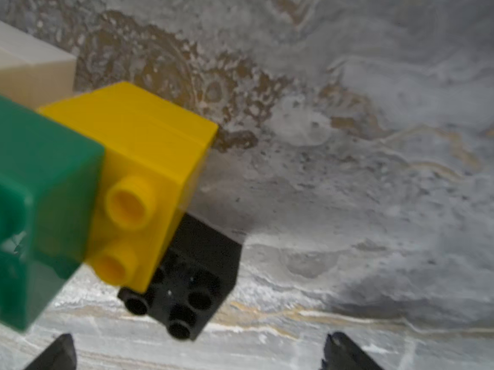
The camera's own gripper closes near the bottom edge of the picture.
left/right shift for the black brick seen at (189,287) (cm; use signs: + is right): -0.5
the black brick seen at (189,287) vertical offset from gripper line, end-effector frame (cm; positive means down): -2.2
